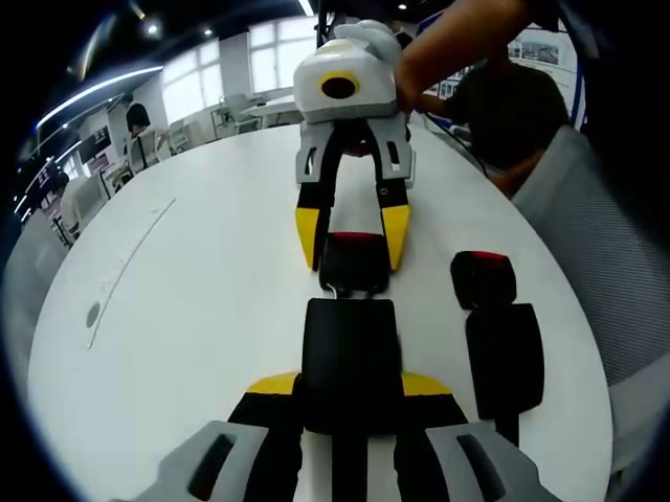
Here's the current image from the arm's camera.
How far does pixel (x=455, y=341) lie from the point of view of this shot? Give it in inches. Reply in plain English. Pixel (x=455, y=341) appears at a camera distance of 5.5 inches.
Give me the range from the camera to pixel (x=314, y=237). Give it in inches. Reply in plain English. The range from the camera to pixel (x=314, y=237) is 6.7 inches.
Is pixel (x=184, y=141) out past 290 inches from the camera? no
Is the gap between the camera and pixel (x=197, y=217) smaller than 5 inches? no
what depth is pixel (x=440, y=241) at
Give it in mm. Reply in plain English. Pixel (x=440, y=241) sits 208 millimetres from the camera.
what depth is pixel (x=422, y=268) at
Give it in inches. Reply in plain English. The camera sees pixel (x=422, y=268) at a depth of 7.3 inches.
